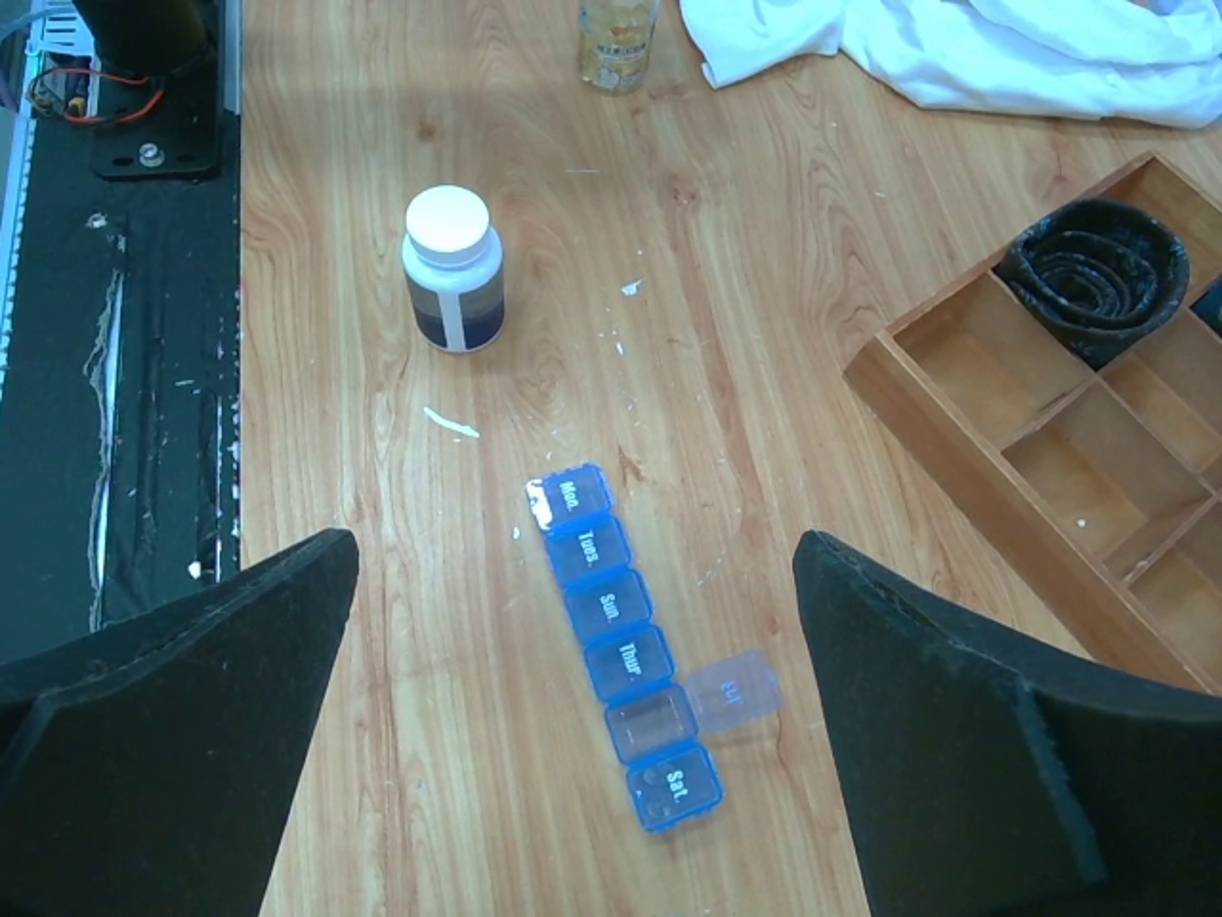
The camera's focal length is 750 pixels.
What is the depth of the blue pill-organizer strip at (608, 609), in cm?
34.4
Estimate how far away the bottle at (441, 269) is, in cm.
37.1
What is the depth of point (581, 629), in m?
0.349
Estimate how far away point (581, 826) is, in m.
0.337
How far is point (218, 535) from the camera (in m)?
0.370
